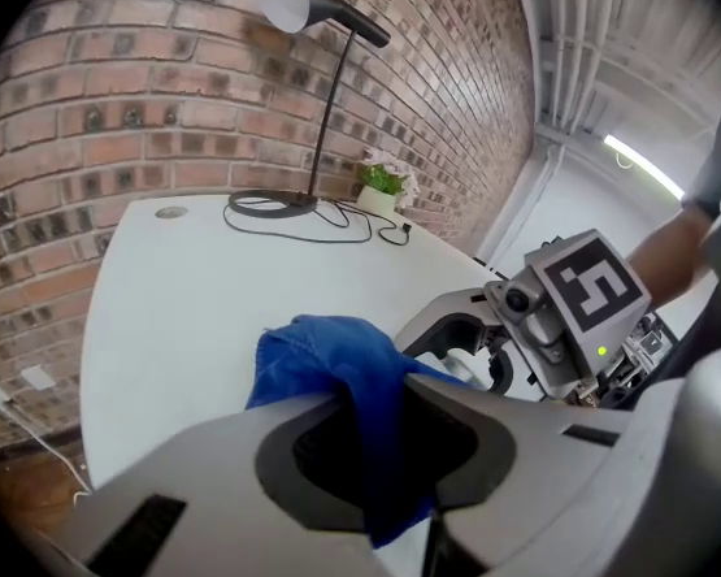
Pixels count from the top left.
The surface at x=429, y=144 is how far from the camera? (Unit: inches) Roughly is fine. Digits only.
27

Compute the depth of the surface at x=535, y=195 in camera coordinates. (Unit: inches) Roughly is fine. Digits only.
84

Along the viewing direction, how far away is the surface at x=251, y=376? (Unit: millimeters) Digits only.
131

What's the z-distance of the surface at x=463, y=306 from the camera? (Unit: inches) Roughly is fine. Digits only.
6

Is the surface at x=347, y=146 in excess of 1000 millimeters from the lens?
No

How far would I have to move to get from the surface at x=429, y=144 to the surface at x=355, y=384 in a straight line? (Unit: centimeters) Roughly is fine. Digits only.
95

